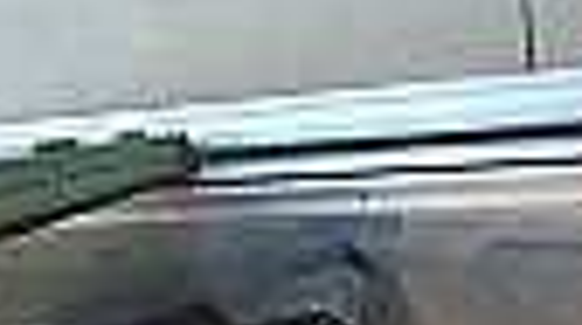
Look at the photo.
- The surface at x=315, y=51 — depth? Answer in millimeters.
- Approx. 919 millimeters
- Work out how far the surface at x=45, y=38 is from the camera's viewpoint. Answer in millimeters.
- Approx. 1073 millimeters
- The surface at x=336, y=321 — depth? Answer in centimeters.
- Approx. 81.9 centimeters
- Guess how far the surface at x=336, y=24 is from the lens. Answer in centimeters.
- Approx. 92.3 centimeters
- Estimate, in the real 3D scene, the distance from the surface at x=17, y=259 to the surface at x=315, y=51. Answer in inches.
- Approx. 27.1 inches
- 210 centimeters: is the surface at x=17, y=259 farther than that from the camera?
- No
